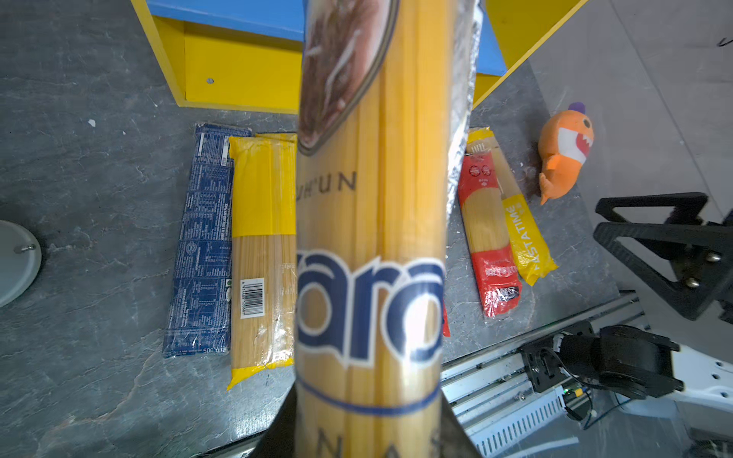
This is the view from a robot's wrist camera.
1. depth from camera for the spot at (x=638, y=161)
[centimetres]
60.5 centimetres.
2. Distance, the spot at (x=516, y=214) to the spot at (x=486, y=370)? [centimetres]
27.7 centimetres.
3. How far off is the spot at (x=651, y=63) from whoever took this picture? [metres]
0.569 metres.
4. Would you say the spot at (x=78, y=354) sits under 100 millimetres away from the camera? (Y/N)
N.
